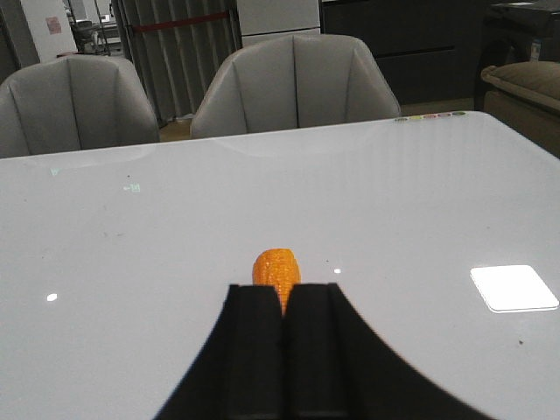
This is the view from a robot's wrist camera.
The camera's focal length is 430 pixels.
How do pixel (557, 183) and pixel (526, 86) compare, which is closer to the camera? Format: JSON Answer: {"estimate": "pixel (557, 183)"}
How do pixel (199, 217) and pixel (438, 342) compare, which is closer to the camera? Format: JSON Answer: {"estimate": "pixel (438, 342)"}
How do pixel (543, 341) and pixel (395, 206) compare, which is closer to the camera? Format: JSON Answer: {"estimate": "pixel (543, 341)"}
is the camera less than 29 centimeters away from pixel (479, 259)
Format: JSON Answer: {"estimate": false}
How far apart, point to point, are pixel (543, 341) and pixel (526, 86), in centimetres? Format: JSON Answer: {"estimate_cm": 129.5}
